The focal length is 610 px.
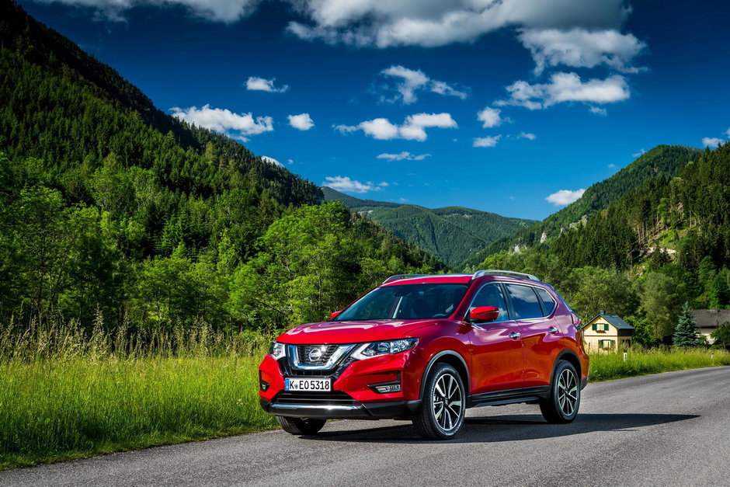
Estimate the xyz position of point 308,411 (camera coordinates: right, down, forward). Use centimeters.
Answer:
(-59, 176, 644)

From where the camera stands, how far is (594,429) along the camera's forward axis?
820cm

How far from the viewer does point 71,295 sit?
4844cm

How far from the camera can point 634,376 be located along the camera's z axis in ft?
76.6

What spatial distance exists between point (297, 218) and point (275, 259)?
4.48 meters

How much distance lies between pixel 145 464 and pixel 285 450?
4.62ft

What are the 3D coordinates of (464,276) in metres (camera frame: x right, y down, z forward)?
(1.28, 0.43, 7.97)

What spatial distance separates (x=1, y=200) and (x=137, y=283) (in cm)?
1963

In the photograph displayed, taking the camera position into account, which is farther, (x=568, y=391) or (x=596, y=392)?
(x=596, y=392)

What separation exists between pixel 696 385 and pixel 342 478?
17.1 metres

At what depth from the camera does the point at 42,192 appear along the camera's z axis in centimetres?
4619

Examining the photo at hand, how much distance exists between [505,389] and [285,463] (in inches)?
127

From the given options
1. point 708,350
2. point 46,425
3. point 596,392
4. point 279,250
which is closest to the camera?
point 46,425

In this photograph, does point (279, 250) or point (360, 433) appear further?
point (279, 250)

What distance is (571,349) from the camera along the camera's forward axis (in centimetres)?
916

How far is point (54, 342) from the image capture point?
9305 mm

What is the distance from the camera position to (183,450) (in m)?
6.42

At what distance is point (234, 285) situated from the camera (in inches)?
2221

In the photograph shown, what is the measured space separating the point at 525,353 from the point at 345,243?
47.9 metres

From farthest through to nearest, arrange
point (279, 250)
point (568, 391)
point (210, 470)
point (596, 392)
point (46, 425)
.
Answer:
point (279, 250) > point (596, 392) > point (568, 391) > point (46, 425) > point (210, 470)

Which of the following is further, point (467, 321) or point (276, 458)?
point (467, 321)

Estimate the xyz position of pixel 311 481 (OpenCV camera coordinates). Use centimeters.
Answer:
(-43, 189, 489)

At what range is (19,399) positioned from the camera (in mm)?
6938
